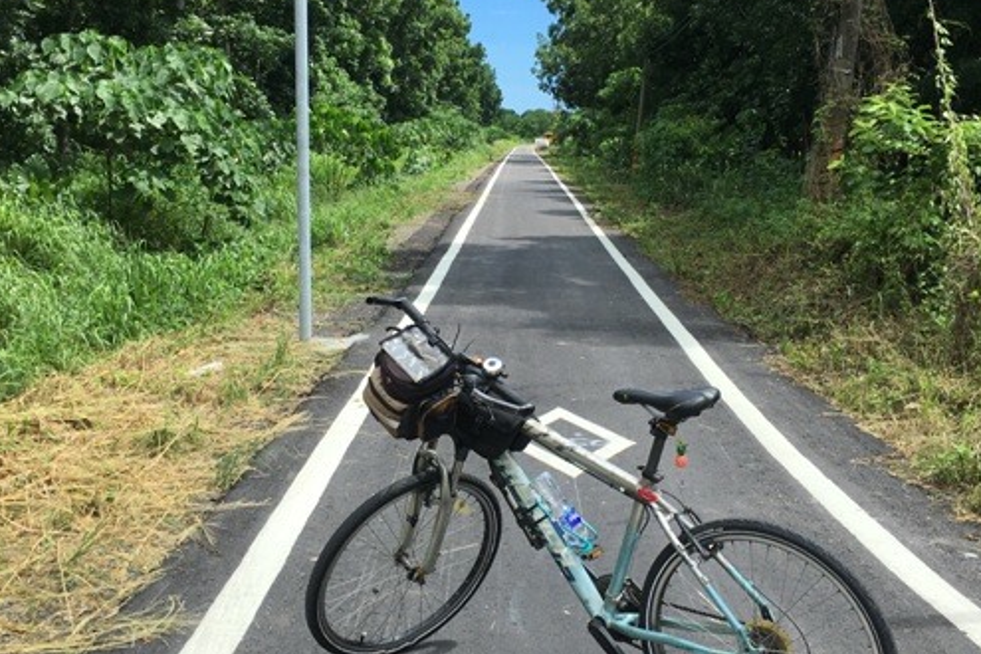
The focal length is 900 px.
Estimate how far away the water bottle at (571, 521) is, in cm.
296.5
